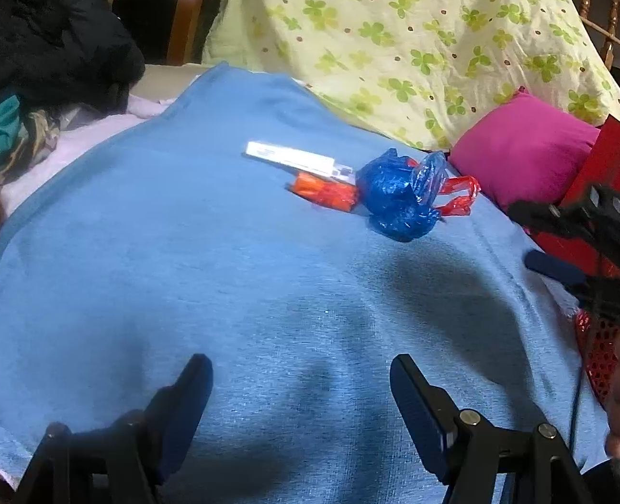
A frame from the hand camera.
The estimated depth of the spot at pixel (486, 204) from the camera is 20.2 in.
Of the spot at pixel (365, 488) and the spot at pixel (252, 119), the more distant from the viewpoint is the spot at pixel (252, 119).
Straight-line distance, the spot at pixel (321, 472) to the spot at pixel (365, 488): 0.9 in.
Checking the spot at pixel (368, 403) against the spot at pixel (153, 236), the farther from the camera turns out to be the spot at pixel (153, 236).
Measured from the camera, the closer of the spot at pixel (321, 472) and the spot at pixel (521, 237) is the spot at pixel (321, 472).
